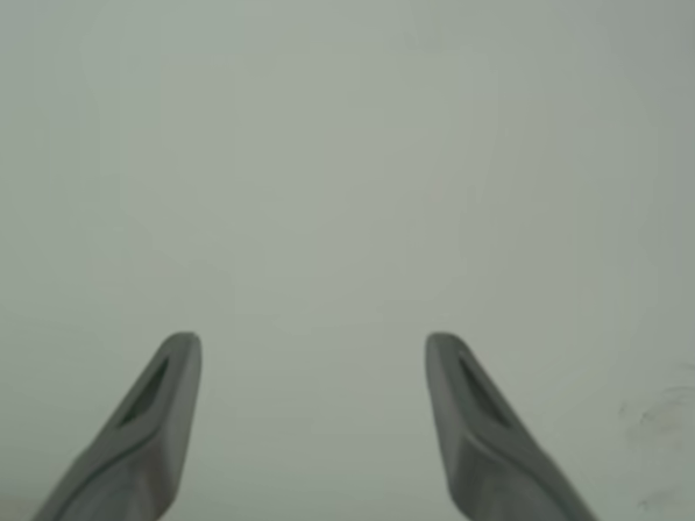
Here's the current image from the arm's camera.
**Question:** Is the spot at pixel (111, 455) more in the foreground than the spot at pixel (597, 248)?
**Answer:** yes

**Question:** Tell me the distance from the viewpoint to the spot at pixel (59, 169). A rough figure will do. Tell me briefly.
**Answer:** Depth: 577mm.

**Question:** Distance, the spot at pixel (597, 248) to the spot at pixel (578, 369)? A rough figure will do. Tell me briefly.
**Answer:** ~121mm

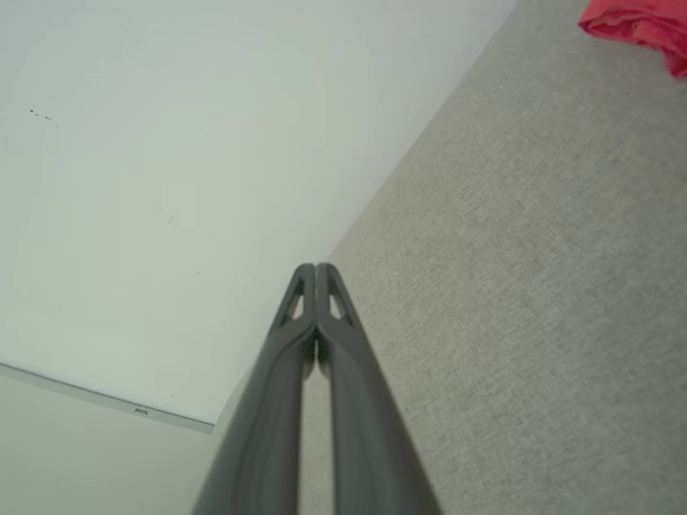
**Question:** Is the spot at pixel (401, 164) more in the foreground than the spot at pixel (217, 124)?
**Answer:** yes

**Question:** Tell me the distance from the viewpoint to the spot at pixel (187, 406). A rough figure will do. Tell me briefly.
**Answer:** Depth: 1043mm.

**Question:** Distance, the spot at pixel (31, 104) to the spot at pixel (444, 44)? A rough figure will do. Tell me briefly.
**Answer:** ~671mm

